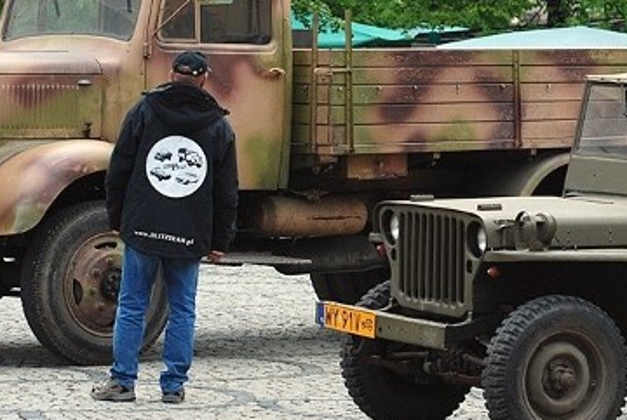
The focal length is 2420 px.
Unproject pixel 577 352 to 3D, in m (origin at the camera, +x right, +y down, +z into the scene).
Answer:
(1.15, 0.62, 10.54)

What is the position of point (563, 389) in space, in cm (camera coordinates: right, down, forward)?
(109, 78, 1054)

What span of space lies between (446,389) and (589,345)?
115 cm

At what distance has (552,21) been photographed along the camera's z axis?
31974mm

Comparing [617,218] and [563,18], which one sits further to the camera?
[563,18]

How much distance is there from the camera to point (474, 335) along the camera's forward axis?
1069 cm

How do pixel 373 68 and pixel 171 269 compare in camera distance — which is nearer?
pixel 171 269

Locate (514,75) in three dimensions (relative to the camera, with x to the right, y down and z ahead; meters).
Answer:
(1.30, -0.87, 15.63)

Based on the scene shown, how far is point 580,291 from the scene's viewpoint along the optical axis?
36.0 feet

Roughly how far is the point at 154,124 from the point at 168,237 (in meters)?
0.59

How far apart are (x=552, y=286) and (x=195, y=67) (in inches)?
99.3

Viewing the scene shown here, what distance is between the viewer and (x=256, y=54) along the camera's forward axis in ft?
50.2

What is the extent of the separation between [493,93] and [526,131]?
0.36 metres

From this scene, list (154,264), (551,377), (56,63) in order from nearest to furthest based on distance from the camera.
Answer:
1. (551,377)
2. (154,264)
3. (56,63)

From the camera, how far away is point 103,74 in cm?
1505

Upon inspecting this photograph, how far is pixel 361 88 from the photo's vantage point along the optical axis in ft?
49.7

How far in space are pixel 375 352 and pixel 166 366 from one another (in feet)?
5.09

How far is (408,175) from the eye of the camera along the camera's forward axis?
15.7 meters

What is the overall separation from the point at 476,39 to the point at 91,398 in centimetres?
1701

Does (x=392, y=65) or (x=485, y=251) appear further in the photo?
(x=392, y=65)

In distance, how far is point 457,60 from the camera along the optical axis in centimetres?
1536

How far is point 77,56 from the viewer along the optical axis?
1514 centimetres

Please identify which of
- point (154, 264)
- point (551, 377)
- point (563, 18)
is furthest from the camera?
point (563, 18)
